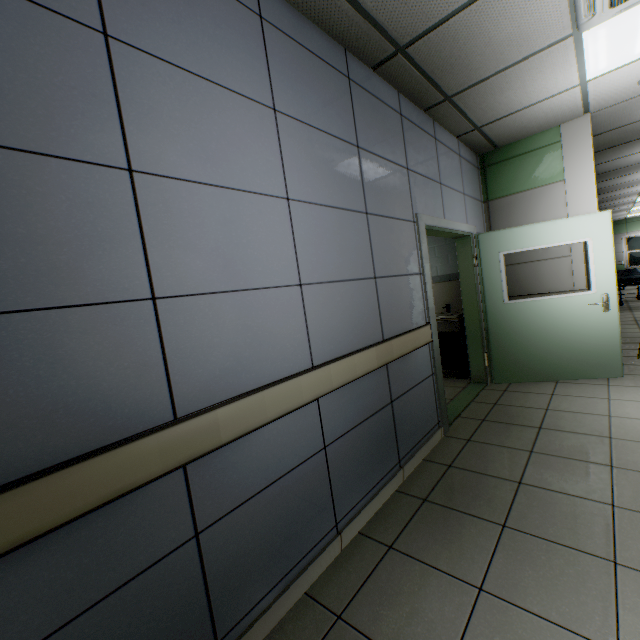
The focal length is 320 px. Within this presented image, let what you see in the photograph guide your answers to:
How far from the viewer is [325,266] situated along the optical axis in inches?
79.4

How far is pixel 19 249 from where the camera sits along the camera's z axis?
96cm

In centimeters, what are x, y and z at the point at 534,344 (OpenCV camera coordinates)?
(279, 32, 417)

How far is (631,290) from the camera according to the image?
13.0 m

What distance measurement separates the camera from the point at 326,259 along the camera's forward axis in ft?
6.66

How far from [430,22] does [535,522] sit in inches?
131

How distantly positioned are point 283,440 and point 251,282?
0.84 m

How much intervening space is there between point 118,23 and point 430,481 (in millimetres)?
3142

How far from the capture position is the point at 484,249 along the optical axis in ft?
13.8

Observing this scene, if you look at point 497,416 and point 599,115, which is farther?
point 599,115

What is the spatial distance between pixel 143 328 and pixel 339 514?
1.61 m

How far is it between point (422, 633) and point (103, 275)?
1.99 metres

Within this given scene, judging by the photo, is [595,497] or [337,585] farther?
[595,497]

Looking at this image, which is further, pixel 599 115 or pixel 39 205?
pixel 599 115

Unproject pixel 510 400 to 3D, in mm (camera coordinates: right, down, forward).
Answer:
(2264, 957, 3803)

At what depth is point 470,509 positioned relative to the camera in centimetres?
212

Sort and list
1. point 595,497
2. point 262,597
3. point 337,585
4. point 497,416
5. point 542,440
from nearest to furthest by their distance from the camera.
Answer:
point 262,597 → point 337,585 → point 595,497 → point 542,440 → point 497,416

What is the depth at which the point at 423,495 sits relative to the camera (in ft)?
7.65

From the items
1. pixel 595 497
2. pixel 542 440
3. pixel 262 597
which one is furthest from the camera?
pixel 542 440

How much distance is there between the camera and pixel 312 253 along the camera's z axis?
1.94 meters

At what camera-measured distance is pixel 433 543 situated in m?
1.89

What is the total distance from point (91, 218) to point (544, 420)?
3.92 meters

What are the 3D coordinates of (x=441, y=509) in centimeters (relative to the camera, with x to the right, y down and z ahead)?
(82, 128, 216)
